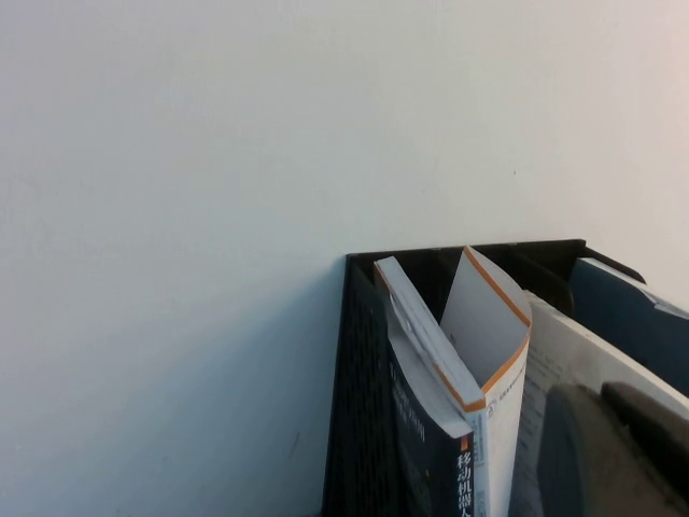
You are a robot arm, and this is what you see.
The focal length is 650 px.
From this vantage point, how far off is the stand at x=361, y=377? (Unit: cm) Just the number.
54.8
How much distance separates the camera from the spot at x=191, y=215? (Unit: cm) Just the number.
48.7
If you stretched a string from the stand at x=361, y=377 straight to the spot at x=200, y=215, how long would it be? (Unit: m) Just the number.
0.189
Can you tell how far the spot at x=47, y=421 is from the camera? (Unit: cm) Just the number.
49.3
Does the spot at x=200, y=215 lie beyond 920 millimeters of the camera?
no
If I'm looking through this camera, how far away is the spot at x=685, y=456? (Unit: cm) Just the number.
8.9
